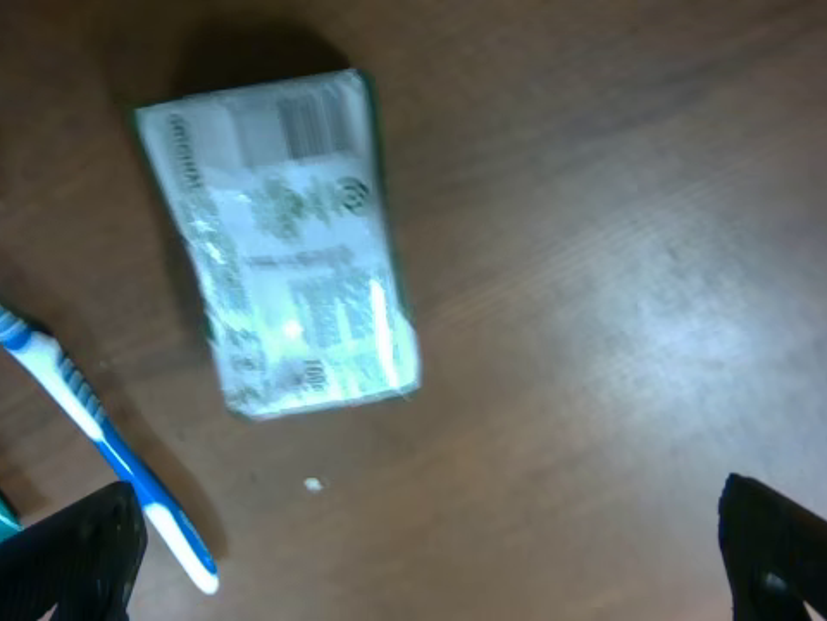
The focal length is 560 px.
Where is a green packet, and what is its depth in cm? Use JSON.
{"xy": [262, 152], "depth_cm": 12.9}
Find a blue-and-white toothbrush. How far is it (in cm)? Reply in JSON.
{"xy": [31, 345], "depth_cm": 16.5}
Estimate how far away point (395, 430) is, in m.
0.202
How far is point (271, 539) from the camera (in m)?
0.219
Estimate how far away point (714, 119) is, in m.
0.164
